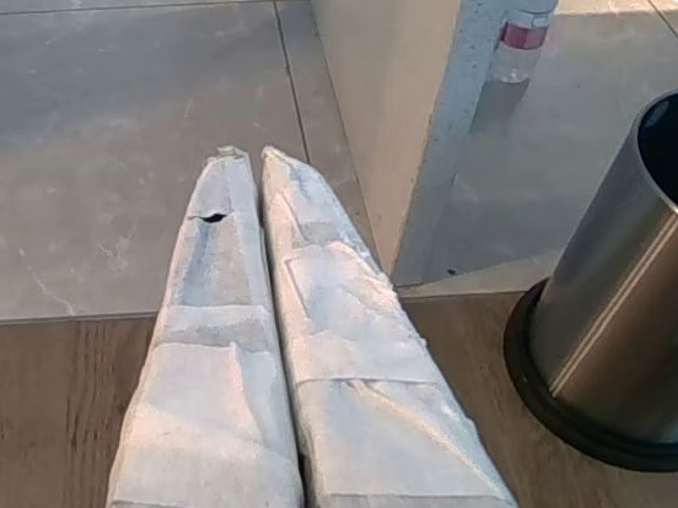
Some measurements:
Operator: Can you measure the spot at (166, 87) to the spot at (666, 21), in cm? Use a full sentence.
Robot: The actual distance between the spot at (166, 87) and the spot at (666, 21) is close to 80 cm.
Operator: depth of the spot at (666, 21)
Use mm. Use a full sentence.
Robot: The spot at (666, 21) lies at roughly 1361 mm from the camera.
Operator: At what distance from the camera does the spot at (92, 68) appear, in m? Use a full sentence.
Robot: Seen from the camera, the spot at (92, 68) lies at a depth of 1.14 m.
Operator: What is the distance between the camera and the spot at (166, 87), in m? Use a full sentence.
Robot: The spot at (166, 87) is at a depth of 1.13 m.
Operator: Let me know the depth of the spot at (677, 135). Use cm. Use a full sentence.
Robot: The spot at (677, 135) sits 78 cm from the camera.
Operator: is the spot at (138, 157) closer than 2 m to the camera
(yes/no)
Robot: Yes.
